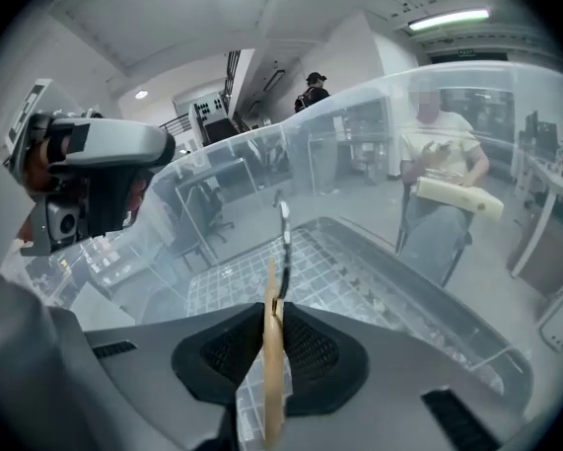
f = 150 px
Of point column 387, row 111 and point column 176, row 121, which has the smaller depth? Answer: Point column 387, row 111
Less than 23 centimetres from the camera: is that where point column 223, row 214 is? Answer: No
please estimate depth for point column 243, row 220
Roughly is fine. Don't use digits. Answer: Thirty-nine centimetres
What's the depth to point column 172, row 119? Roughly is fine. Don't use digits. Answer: Five hundred twenty-two centimetres
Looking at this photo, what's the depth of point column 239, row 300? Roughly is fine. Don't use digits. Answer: Twenty-nine centimetres
